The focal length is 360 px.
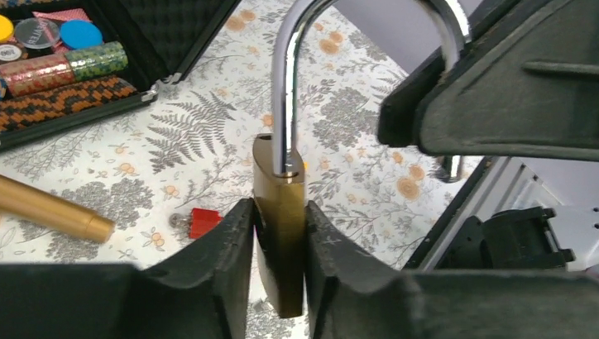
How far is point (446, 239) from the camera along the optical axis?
538 mm

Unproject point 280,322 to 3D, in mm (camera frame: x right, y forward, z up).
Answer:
(-22, 395, -169)

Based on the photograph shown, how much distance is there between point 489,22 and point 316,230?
0.077 metres

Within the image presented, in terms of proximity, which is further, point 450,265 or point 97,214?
point 450,265

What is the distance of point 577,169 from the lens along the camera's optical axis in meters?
0.650

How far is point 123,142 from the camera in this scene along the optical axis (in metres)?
0.429

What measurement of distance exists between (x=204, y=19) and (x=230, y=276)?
15.97 inches

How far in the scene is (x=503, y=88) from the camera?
93 millimetres

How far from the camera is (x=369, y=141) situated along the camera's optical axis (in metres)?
0.585

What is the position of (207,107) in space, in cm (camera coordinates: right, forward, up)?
(-13.3, 50.2, 9.0)

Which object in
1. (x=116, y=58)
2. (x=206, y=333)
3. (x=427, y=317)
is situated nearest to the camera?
(x=427, y=317)

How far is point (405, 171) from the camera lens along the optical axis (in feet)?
1.905

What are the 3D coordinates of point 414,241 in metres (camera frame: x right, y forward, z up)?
(0.163, 0.519, -0.102)

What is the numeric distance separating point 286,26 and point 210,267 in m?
0.065

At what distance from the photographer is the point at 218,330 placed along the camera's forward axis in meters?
0.070

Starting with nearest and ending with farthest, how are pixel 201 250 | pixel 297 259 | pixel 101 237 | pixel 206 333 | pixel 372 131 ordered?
pixel 206 333
pixel 201 250
pixel 297 259
pixel 101 237
pixel 372 131

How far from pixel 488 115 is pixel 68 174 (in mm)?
427

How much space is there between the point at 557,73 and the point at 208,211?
1.195 feet

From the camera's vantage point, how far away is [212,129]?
19.19 inches

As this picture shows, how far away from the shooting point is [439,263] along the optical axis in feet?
1.665

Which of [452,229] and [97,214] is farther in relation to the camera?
[452,229]

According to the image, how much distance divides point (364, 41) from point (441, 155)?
685 mm

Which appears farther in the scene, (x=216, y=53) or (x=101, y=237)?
(x=216, y=53)
